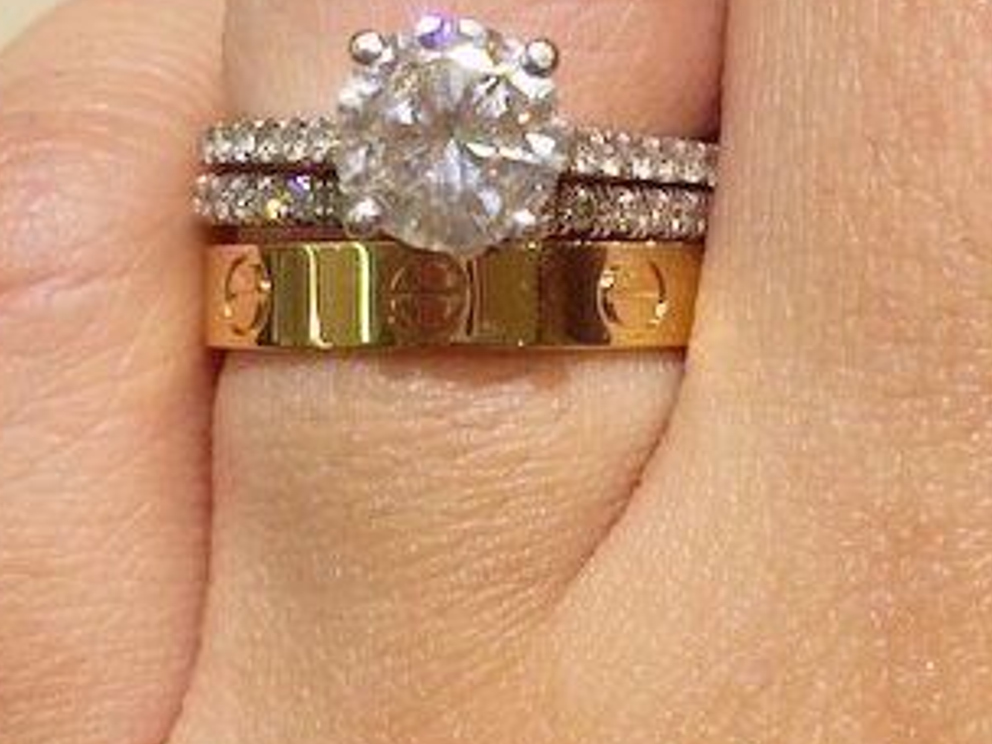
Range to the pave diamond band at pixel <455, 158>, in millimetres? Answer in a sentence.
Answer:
Along the camera's viewing axis, the pave diamond band at pixel <455, 158> is 114 mm out.
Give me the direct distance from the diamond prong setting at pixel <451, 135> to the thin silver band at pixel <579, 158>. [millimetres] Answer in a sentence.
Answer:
A string stretched from the diamond prong setting at pixel <451, 135> to the thin silver band at pixel <579, 158> would measure 6 mm.
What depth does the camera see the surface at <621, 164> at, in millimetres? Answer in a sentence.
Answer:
The distance from the camera to the surface at <621, 164> comes out to 120 mm.
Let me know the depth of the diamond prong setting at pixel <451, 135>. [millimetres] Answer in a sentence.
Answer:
The range from the camera to the diamond prong setting at pixel <451, 135> is 114 mm.
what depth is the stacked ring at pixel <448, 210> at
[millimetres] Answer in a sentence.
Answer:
The estimated depth of the stacked ring at pixel <448, 210> from the camera is 115 mm.
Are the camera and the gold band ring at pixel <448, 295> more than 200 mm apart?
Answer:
No
